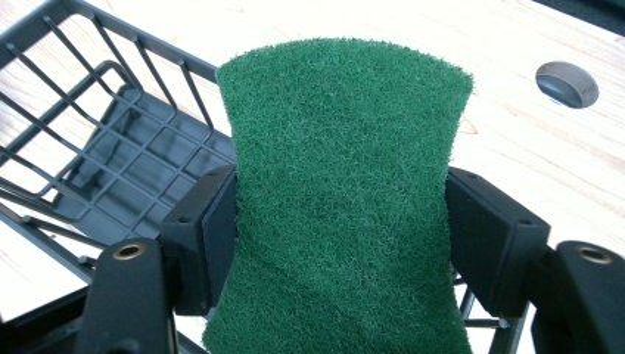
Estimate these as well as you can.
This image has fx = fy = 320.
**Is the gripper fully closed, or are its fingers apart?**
Its fingers are apart, with an object held between them.

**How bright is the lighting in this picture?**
The lighting is bright, and the pale wooden surface looks nearly washed out in places.

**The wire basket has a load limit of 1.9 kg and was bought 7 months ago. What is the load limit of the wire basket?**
1.9 kg

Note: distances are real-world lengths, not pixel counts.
**Give me the direct distance from point (213,87) to point (100,101).**
3.5 in

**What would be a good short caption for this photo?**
A gripper holds a green scouring pad over a pale wooden surface beside a dark wire basket.

**How far is the basket at (95,148) to point (565,102)?**
13.8 in

**What is the true 3D distance from the point at (566,83) to point (273,101)?**
11.7 in

